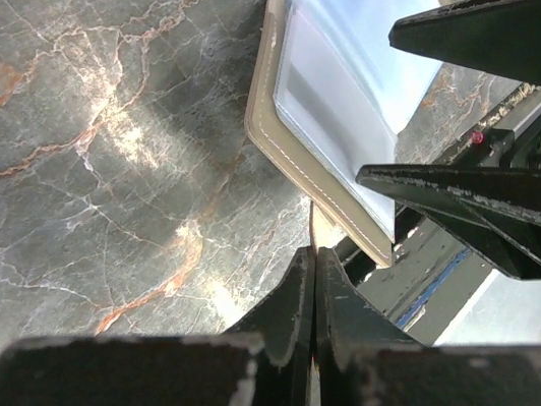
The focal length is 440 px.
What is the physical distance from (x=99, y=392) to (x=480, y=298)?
1.307 feet

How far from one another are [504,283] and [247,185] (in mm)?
323

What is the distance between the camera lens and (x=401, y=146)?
248 millimetres

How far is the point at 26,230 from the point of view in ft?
0.479

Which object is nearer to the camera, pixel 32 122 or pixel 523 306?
pixel 32 122

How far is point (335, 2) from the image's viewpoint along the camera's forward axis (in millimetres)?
184

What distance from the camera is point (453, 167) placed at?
0.142 metres

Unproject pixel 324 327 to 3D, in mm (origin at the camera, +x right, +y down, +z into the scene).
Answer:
(10, 24, 83)

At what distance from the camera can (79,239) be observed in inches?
6.16

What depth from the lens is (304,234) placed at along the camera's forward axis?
8.67 inches

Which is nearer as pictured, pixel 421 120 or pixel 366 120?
pixel 366 120

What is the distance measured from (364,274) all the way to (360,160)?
98 mm

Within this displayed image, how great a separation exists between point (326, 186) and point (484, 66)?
0.305 feet

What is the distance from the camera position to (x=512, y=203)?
124mm

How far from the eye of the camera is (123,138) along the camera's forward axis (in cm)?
15.6

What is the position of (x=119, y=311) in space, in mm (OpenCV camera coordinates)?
(-56, 41, 172)

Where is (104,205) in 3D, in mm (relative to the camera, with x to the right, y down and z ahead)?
(-56, 1, 158)

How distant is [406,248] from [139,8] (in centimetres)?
20.6

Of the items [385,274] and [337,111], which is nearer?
[337,111]

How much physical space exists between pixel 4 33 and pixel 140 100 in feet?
0.134

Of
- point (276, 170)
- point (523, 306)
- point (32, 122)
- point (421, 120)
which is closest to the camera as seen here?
point (32, 122)

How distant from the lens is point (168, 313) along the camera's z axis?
18.5cm

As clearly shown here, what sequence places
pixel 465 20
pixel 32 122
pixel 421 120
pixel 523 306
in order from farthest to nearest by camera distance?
1. pixel 523 306
2. pixel 421 120
3. pixel 465 20
4. pixel 32 122
